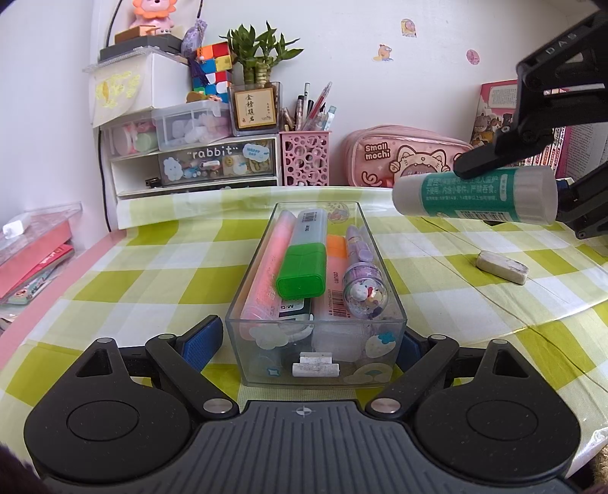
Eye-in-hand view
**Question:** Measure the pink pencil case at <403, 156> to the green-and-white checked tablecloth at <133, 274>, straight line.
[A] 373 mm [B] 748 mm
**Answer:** [A]

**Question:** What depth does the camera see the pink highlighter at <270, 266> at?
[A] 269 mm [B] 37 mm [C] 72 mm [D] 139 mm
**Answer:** [D]

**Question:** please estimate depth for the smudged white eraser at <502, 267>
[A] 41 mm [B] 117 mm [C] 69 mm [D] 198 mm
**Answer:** [D]

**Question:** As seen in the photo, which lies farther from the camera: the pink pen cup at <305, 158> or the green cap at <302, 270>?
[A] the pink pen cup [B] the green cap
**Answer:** [A]

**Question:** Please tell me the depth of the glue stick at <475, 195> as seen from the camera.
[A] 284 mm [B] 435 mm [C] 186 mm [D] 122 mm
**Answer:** [D]

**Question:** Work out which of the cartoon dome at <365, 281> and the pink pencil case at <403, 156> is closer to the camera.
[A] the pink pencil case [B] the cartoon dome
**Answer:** [B]

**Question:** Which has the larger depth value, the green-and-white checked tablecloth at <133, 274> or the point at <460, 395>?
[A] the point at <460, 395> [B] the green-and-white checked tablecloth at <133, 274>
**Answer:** [B]

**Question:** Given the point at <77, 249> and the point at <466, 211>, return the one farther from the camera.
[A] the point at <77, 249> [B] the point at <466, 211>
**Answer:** [A]

